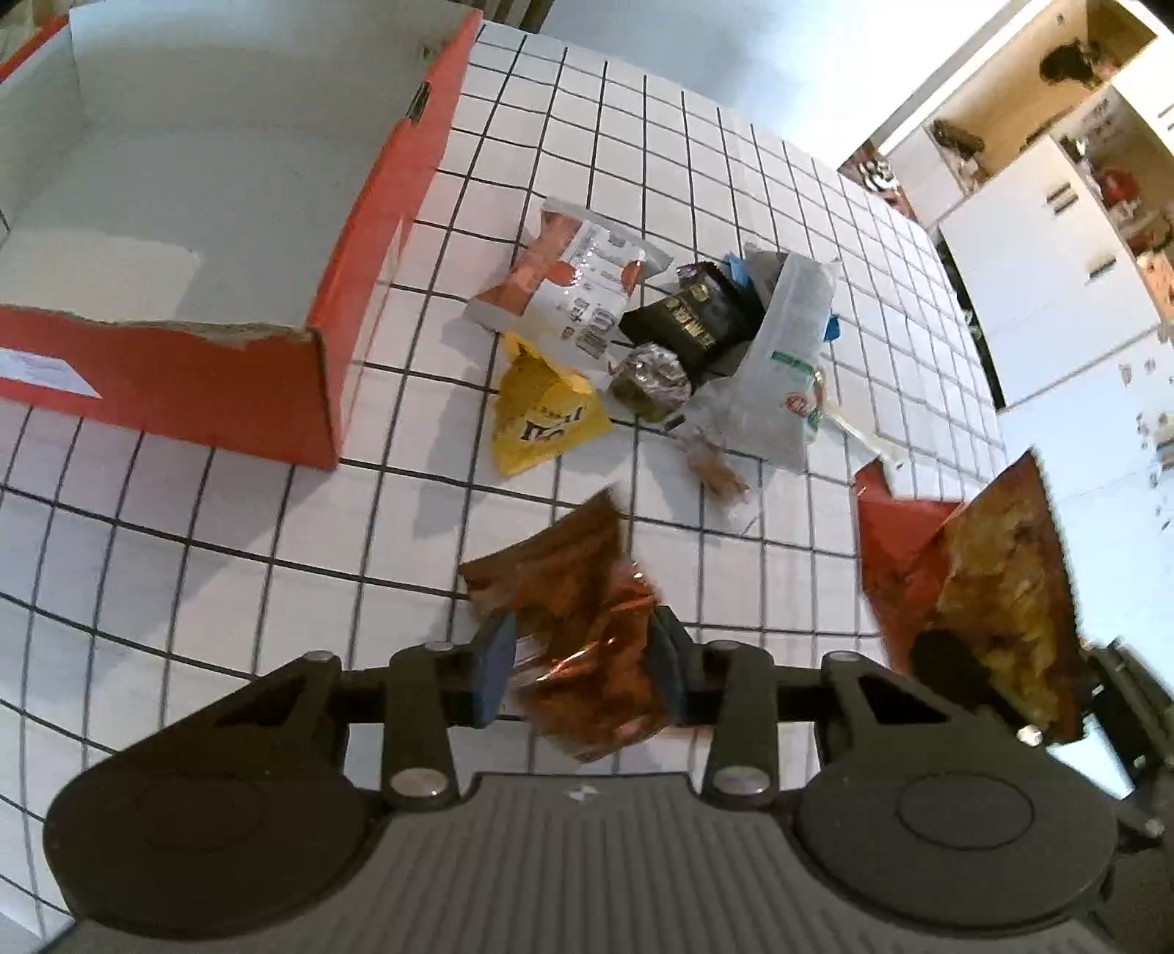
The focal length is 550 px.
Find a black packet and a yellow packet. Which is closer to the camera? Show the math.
Black packet: pixel (689, 315), depth ≈ 27.3 cm
Yellow packet: pixel (543, 421), depth ≈ 21.7 cm
Depths: 21.7 < 27.3
Closer: yellow packet
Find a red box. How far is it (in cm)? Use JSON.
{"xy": [219, 390], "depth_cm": 13.9}
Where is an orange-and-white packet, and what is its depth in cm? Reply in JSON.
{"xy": [571, 281], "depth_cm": 24.8}
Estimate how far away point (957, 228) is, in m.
1.818
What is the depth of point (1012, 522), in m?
0.120
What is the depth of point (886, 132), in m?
2.122
